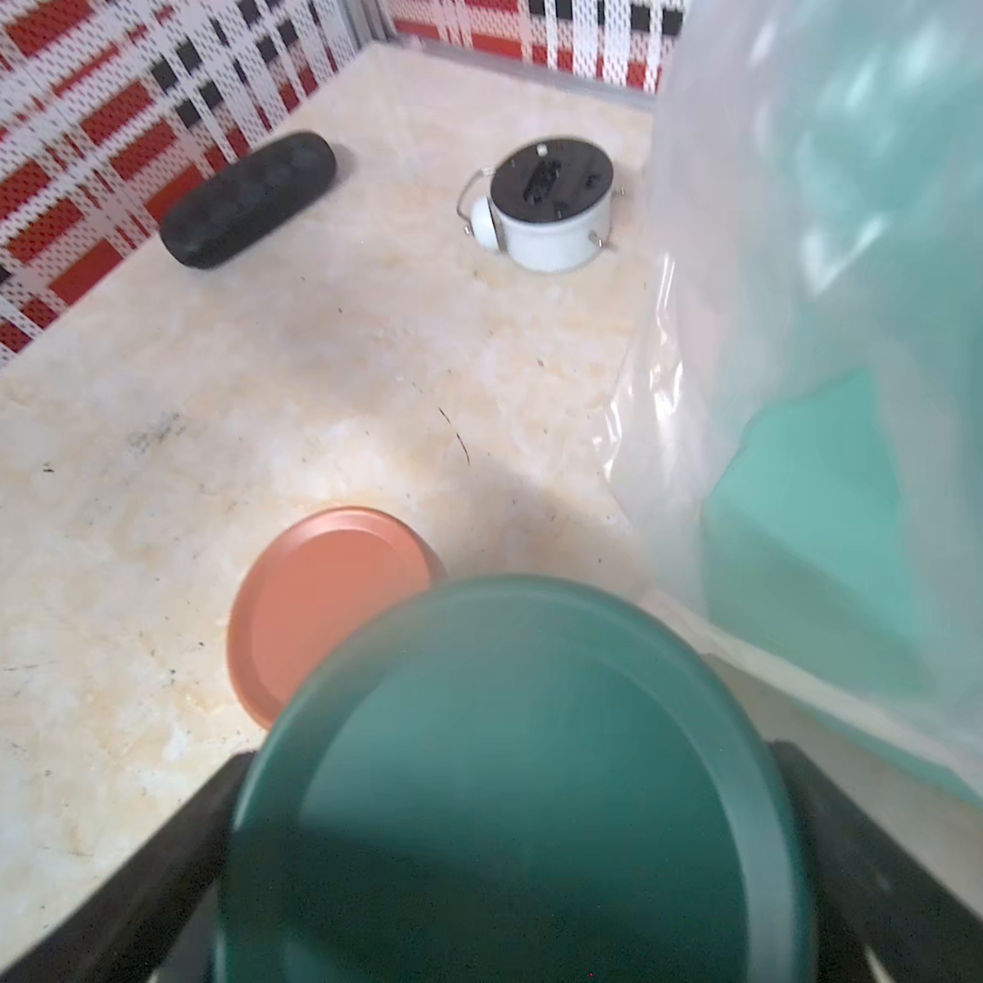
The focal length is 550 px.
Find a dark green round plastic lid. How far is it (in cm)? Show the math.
Pixel: (514, 807)
Edge pixels: (247, 780), (780, 780)
Apparent span = 780 - 247 = 533 px
Real span: about 7.7 cm
Depth = focal length * real span / apparent span = 550 * 7.7 / 533 = 7.9 cm
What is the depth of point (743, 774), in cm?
7.9
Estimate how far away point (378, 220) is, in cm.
47.4
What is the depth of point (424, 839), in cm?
8.1
